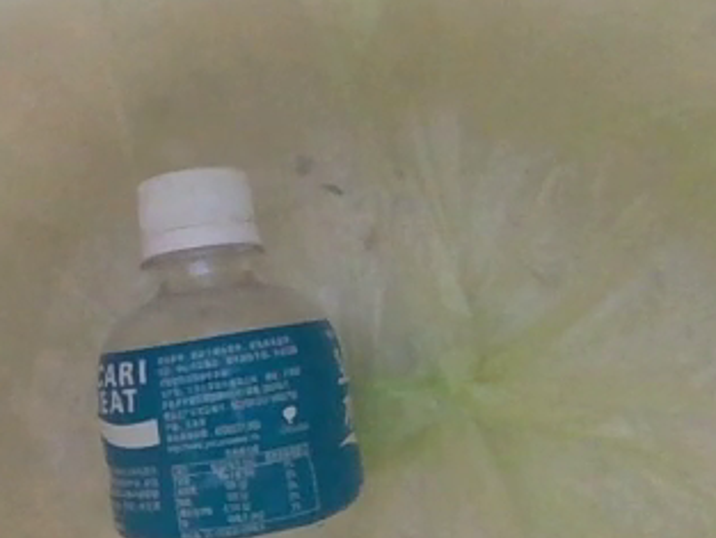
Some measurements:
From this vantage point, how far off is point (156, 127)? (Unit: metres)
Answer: roughly 0.271 m
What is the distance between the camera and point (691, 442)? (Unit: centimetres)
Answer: roughly 25.8 cm
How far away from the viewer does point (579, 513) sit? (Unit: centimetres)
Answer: roughly 26.0 cm
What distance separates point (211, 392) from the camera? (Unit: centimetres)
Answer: roughly 20.6 cm
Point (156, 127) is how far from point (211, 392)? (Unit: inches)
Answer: roughly 4.0 in
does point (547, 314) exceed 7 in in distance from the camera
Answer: yes
